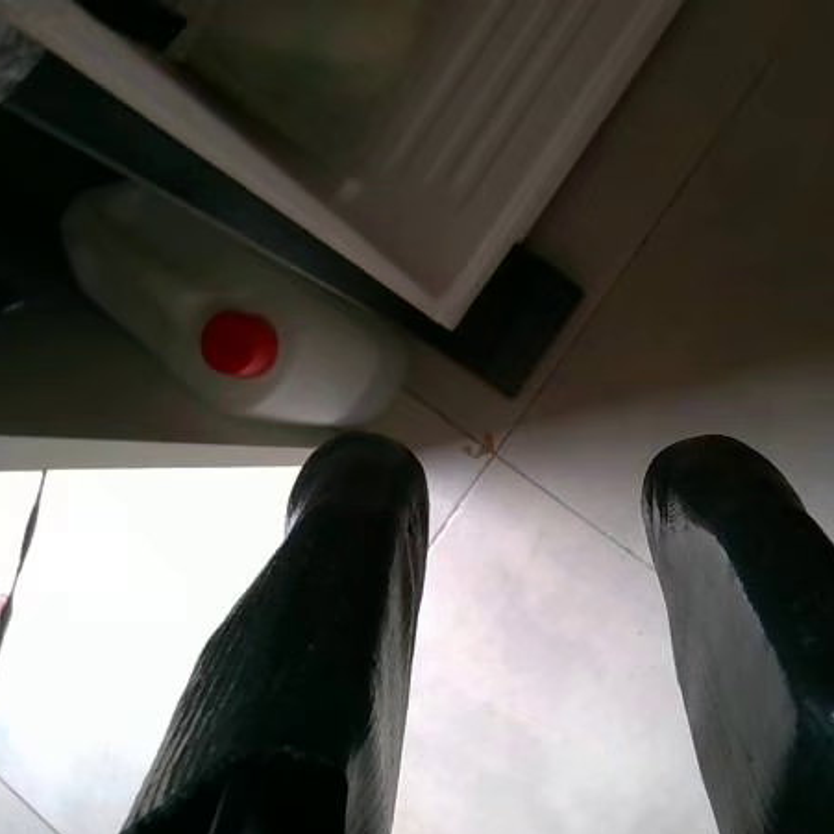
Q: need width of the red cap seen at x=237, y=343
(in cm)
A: 4.5 cm or so.
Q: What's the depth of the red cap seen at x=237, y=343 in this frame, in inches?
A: Roughly 17.5 in.
